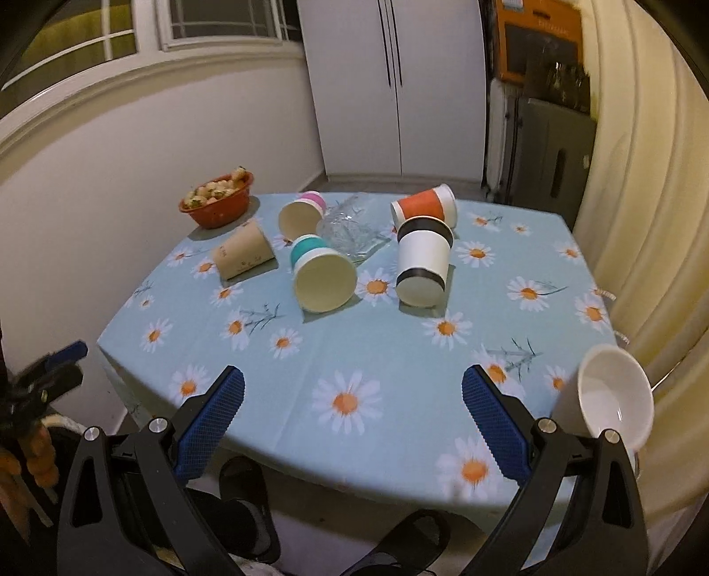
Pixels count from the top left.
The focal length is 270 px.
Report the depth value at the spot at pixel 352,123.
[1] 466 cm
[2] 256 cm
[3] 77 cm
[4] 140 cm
4

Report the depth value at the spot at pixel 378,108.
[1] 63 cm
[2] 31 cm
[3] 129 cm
3

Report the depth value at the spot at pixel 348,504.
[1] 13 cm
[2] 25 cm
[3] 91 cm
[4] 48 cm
4

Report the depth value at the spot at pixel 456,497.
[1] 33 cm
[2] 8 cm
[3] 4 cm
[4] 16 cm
4

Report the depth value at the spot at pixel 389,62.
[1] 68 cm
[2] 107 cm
2

